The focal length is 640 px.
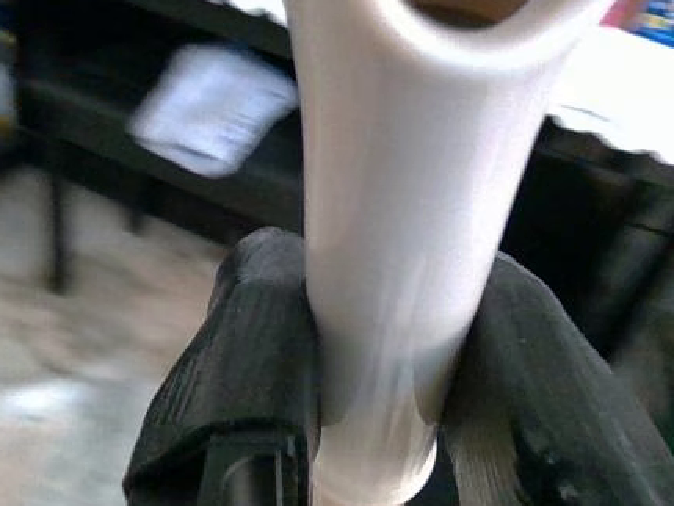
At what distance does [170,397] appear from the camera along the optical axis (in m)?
0.066

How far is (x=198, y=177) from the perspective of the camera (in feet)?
2.950

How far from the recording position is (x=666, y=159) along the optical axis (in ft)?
2.389

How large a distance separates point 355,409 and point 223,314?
0.075 feet

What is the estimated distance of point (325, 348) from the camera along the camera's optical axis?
0.260 ft

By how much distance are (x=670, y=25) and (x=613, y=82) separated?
112 mm

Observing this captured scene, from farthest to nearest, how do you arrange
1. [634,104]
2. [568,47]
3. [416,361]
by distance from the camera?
[634,104]
[416,361]
[568,47]

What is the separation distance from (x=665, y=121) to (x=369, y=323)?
75.5cm

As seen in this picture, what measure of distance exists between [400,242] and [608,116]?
748 mm

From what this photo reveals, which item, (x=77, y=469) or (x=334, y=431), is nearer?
(x=334, y=431)

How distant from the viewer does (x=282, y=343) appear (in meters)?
0.069

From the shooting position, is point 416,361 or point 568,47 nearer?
point 568,47

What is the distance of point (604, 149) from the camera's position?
0.750 meters

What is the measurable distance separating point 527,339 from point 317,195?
0.027 meters

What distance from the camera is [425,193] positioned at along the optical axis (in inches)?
2.40

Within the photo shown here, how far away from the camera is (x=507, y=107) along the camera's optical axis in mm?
57

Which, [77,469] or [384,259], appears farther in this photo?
[77,469]

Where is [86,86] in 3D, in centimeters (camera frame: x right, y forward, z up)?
(-36.8, 91.8, 24.5)

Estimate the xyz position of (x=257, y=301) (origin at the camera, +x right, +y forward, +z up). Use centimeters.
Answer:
(-0.9, 7.5, -0.6)

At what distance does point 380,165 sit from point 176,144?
0.806 meters

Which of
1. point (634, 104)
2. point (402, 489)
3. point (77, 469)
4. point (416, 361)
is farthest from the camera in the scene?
point (77, 469)

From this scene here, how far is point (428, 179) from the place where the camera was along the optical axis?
6.0 centimetres

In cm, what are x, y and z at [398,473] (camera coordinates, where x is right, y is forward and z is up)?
(0.9, 9.6, -3.3)
